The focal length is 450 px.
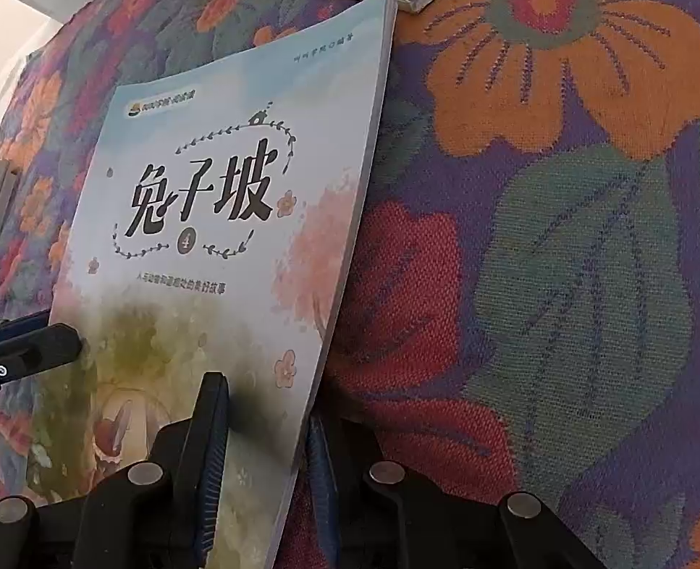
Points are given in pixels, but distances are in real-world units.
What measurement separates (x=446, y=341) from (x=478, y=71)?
3.33 inches

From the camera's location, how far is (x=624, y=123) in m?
0.10

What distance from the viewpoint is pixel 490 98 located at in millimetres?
124

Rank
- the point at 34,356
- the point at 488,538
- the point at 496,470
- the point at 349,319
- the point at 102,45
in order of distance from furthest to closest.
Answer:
1. the point at 102,45
2. the point at 34,356
3. the point at 349,319
4. the point at 496,470
5. the point at 488,538

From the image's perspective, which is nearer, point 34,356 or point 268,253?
point 268,253

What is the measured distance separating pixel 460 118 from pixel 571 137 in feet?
0.12

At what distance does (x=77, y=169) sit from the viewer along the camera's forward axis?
0.25 m

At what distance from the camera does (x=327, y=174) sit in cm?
13.8

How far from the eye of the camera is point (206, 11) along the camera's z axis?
214 mm

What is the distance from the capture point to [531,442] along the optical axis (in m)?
0.10

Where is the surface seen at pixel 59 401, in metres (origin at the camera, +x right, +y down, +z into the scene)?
(-0.142, 0.061, 0.183)

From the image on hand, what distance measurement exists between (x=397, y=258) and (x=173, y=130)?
0.13 m

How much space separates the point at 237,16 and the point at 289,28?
4.8 cm

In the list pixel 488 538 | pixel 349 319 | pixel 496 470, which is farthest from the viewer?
pixel 349 319

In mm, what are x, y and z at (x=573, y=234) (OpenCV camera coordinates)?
(59, -12, 106)

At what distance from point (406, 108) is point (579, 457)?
0.375 feet

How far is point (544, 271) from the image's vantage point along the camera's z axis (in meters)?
0.11

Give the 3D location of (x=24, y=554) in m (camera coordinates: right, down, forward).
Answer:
(-0.052, 0.047, 0.050)

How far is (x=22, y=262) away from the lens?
0.26 meters

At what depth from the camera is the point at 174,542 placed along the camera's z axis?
0.06m

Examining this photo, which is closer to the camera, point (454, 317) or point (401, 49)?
point (454, 317)

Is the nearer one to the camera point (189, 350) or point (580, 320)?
point (580, 320)

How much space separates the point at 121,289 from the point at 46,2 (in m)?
0.61
